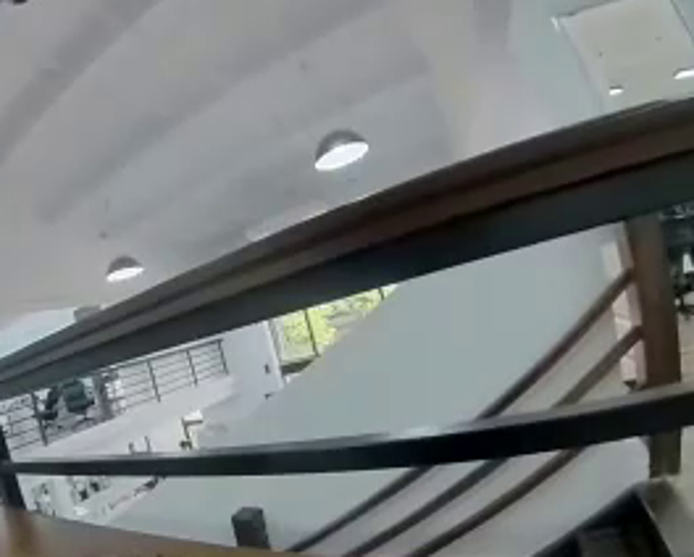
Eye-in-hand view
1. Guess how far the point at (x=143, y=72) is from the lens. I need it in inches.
Its depth is about 134.7 inches.
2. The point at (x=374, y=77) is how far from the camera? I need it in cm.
About 482.8 centimetres.
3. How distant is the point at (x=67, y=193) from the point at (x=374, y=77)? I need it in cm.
My estimate is 403.8 centimetres.
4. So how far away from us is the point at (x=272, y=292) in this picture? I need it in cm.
The camera is 43.0 centimetres from the point at (x=272, y=292).
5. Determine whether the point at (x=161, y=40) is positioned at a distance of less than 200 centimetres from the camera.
no
